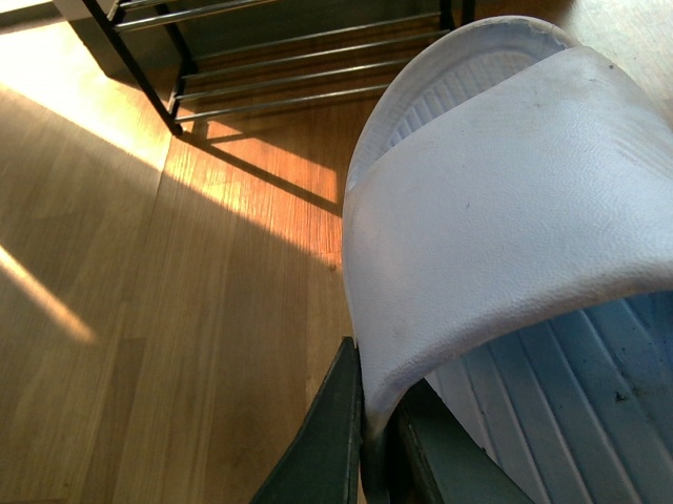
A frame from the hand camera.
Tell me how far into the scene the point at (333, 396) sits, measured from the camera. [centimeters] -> It's roughly 7.0 cm from the lens.
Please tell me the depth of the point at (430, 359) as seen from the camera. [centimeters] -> 6.6 cm or so.
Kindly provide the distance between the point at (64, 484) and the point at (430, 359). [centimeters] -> That's roughly 57.9 cm.
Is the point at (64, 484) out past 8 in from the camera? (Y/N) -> Y
